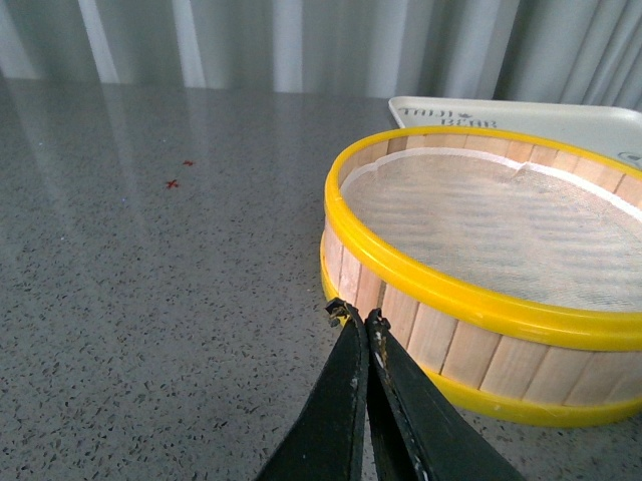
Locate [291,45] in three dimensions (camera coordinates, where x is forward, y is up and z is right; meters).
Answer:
(0.614, 0.310, -0.046)

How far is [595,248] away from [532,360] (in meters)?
0.144

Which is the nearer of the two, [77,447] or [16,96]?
[77,447]

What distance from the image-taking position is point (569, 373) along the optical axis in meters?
0.166

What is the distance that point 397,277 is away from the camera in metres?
0.179

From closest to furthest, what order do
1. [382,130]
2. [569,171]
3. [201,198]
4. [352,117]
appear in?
1. [569,171]
2. [201,198]
3. [382,130]
4. [352,117]

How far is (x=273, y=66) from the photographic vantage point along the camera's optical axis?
643 mm

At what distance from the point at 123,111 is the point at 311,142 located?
28.4 cm

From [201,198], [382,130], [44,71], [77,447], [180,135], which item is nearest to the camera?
[77,447]

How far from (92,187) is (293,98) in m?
0.378

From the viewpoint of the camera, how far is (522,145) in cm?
32.3

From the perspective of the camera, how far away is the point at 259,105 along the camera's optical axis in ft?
1.982

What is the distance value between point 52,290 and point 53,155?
240 mm

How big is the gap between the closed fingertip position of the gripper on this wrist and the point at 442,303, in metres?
0.078

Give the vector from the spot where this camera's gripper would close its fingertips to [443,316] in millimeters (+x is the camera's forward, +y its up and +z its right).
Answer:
(69, -8, 44)

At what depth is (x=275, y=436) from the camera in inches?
6.91

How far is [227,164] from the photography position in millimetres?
413

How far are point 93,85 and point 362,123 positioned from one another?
0.465m

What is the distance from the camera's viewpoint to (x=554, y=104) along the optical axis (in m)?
0.627

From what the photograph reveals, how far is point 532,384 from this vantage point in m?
0.172

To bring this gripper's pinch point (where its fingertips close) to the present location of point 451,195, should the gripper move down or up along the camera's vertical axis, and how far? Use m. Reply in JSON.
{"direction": "up", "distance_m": 0.061}

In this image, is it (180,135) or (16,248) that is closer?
(16,248)

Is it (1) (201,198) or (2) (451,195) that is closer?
(2) (451,195)

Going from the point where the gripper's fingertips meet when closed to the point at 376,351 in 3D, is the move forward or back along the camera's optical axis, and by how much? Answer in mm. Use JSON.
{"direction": "back", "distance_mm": 18}

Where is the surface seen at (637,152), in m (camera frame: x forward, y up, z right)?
(0.498, 0.118, 0.397)

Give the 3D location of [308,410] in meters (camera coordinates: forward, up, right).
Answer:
(0.067, -0.028, -0.002)

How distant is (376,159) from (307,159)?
0.441ft
